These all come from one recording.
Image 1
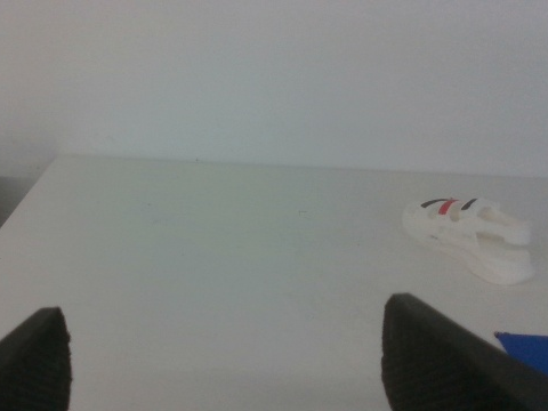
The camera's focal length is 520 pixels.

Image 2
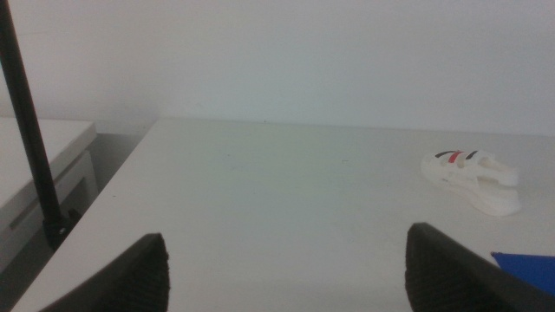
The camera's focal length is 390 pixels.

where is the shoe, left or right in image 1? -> Right.
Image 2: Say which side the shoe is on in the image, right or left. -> Right.
